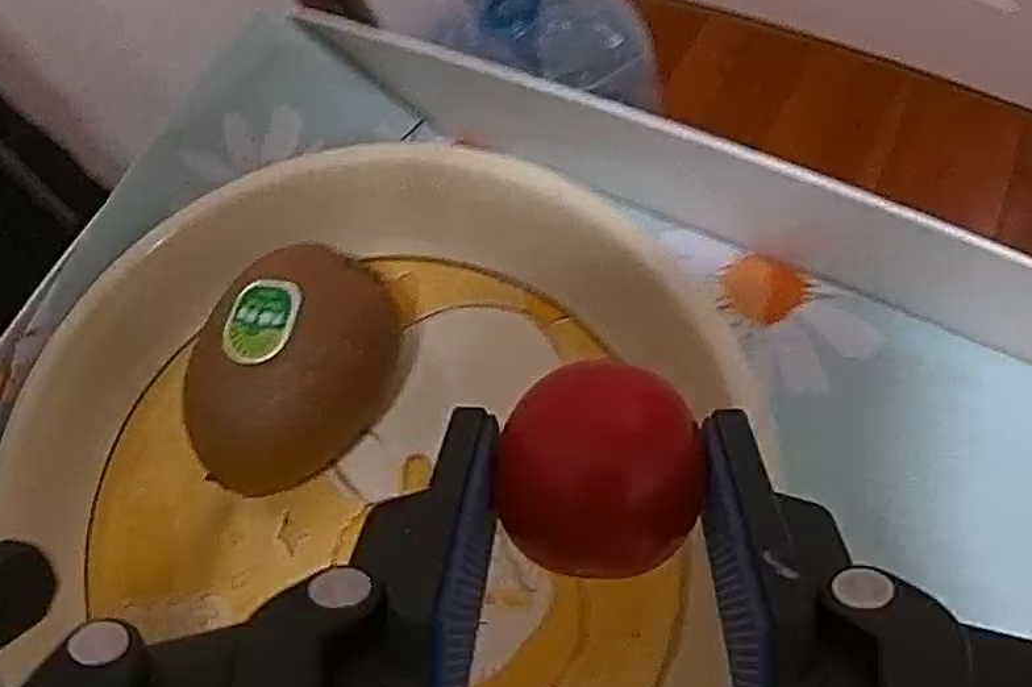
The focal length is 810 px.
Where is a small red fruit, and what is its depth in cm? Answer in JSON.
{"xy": [600, 465], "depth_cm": 10.2}
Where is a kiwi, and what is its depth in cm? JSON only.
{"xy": [294, 365], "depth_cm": 16.7}
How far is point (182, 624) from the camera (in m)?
0.167
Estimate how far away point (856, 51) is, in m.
1.258
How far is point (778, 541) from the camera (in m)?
0.086
